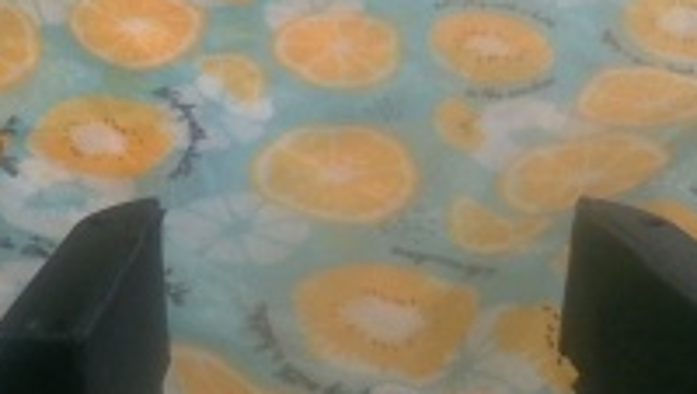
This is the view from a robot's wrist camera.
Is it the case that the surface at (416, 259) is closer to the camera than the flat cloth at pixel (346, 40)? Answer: Yes.
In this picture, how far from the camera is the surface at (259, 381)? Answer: 182 millimetres.
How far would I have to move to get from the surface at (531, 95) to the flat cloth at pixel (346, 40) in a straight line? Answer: 74 millimetres.
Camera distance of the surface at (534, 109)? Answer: 282 millimetres.
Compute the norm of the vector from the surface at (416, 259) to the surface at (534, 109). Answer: 91 millimetres.
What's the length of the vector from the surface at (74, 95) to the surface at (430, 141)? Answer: 124 millimetres.
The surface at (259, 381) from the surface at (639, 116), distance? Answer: 176 millimetres.
